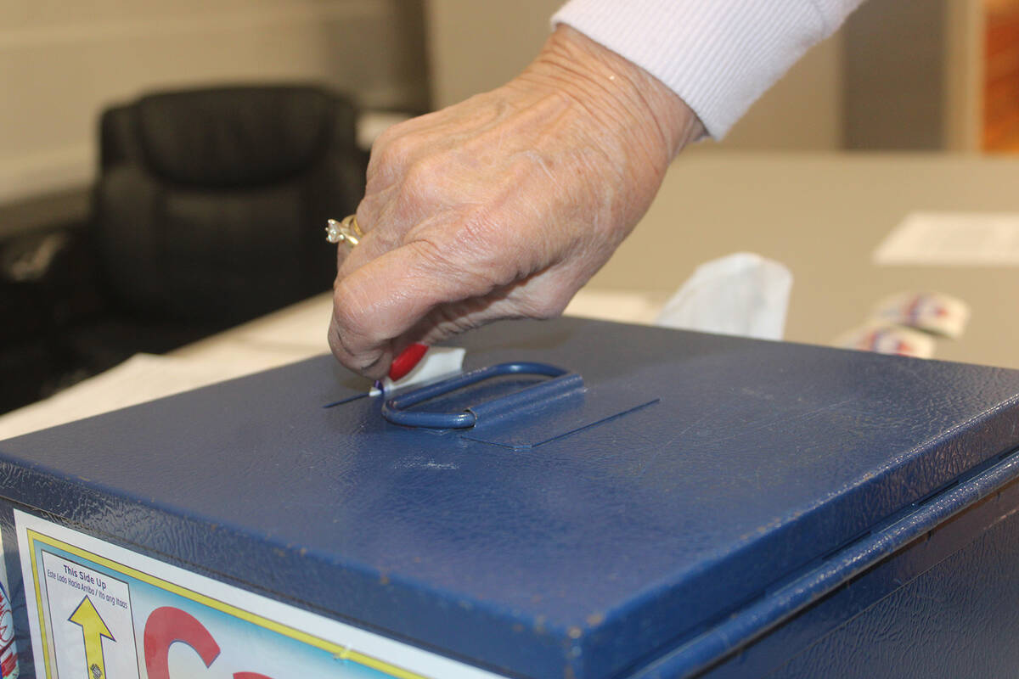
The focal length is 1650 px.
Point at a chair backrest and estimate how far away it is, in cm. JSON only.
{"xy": [222, 198], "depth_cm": 296.6}
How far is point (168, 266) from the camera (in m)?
2.922
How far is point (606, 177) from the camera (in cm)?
115.6
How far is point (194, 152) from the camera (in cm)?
294.5
